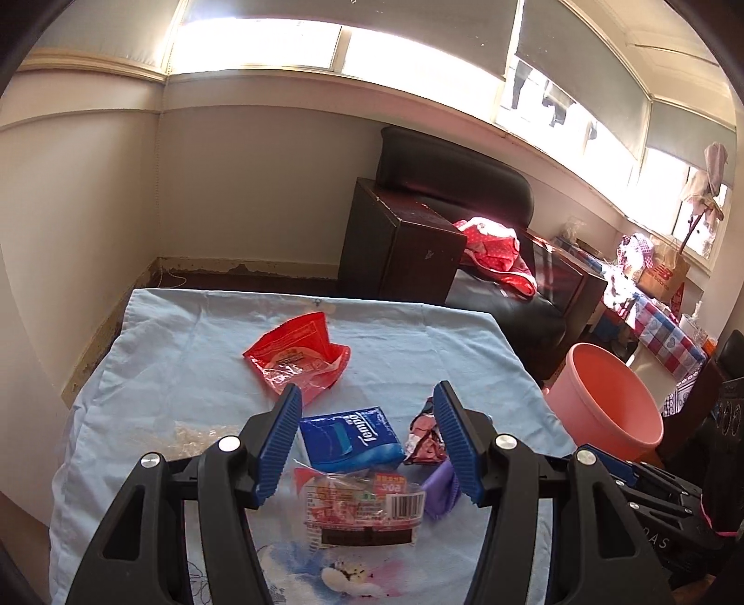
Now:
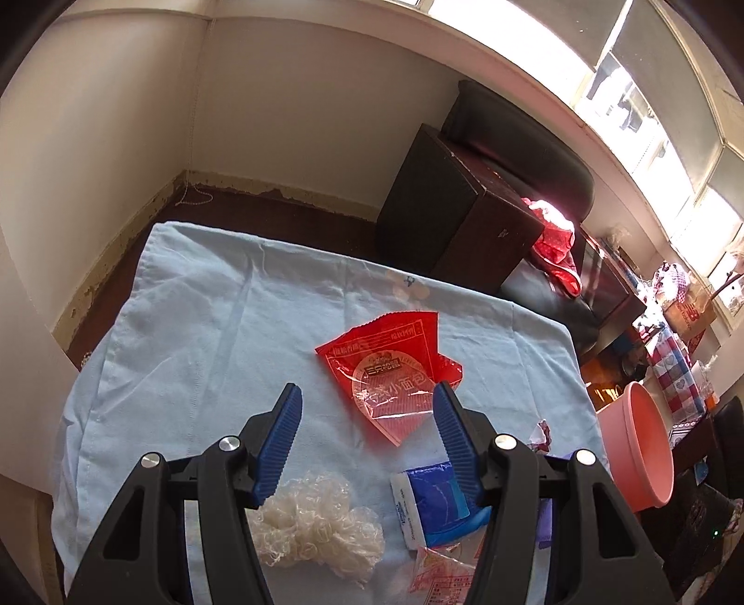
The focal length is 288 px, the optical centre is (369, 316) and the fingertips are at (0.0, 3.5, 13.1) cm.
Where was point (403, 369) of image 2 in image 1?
[306, 358]
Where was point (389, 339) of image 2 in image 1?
[292, 338]
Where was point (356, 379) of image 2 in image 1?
[270, 368]
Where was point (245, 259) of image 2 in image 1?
[196, 306]
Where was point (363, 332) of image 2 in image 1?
[273, 337]
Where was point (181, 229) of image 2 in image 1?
[152, 291]
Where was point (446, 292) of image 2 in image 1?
[352, 305]
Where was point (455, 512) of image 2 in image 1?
[339, 449]
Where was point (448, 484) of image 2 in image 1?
[332, 426]
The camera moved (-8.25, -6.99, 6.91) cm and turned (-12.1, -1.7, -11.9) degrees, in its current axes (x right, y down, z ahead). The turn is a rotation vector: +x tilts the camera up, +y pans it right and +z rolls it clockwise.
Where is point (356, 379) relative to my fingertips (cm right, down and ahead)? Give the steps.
Match in image 1: (270, 368)
Lens distortion: small
Without the rotation = (270, 368) rotated by (12.1, 1.7, 11.9) degrees = (278, 287)
Parallax in y = 287 - 379 = -92 px
Pixels from centre = 287 - 316 = -29 px
Depth = (focal length · move down - pixels from centre · move ahead) / parallax = (288 · (-6.99) - (-29) · 6.91) / (-92) = (-2013.12 - (-200.39)) / (-92) = -1812.73 / (-92) = 19.7 cm
Right of the camera = (x - centre x) · depth / focal length = (356 - 369) · 19.7 / 288 = -0.9 cm
Down from the camera = (y - centre y) · depth / focal length = (379 - 316) · 19.7 / 288 = 4.3 cm
Offset = (right, down, depth) - fingertips = (-0.9, 4.3, 19.7) - (0.0, 3.5, 13.1) = (-0.9, 0.8, 6.6) cm
If I closed now, would that point be between the fingertips? no
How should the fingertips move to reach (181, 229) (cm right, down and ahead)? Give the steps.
Match in image 1: (152, 291)
Lens distortion: too large to triangulate
Estimated depth ≈ 21.0 cm
Right of the camera ≈ -17.0 cm
Down from the camera ≈ -7.8 cm
Offset = (right, down, depth) - fingertips = (-17.0, -7.8, 21.0) - (0.0, 3.5, 13.1) = (-17.0, -11.3, 7.9) cm
If I closed now, would that point be between the fingertips? no
